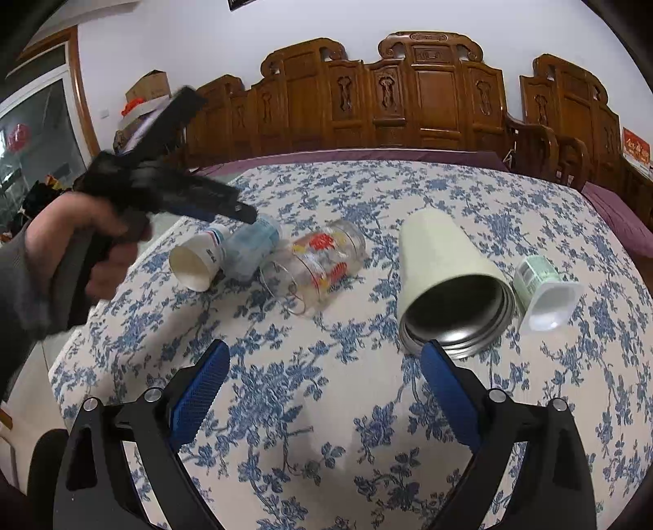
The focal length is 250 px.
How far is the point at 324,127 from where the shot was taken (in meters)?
1.178

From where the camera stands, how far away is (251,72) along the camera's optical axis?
3.791ft

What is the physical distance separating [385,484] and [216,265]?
0.300 meters

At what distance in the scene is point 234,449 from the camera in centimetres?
15.5

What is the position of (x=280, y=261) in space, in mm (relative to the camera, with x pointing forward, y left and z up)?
(227, 40, 13)

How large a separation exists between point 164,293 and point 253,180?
1.352 feet

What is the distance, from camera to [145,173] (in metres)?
0.129

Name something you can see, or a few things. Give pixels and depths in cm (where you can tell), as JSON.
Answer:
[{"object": "printed glass", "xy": [323, 269]}, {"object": "striped paper cup", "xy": [196, 261], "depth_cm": 28.6}, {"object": "frosted plastic cup", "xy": [251, 249], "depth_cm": 29.6}, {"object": "cream steel-lined tumbler", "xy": [445, 277], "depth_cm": 13.9}, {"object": "small white yogurt cup", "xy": [543, 294]}]

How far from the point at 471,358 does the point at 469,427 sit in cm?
14.1

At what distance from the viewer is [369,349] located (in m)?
0.210

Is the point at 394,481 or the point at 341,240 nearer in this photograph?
the point at 394,481

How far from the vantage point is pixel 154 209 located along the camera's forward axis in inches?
5.94

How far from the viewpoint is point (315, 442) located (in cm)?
15.5

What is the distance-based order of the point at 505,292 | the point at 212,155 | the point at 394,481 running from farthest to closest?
the point at 212,155
the point at 505,292
the point at 394,481

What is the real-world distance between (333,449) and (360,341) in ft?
0.327

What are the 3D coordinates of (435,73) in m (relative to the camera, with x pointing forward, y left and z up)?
(0.824, -0.527, 0.964)

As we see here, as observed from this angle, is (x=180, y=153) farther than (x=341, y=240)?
Yes

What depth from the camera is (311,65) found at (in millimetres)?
1014
